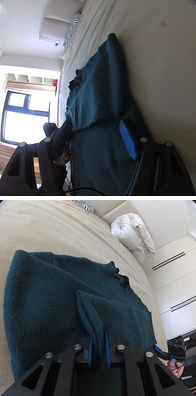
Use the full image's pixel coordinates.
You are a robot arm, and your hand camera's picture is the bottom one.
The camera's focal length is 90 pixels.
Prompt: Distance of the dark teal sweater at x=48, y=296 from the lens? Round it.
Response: 9 cm or so.

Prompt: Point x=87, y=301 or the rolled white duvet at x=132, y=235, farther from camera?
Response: The rolled white duvet at x=132, y=235, it's more distant.

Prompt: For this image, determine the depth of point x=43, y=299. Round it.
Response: 9 cm, roughly.

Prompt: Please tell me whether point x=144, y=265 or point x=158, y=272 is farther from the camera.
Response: I think point x=144, y=265.

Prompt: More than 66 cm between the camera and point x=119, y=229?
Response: yes

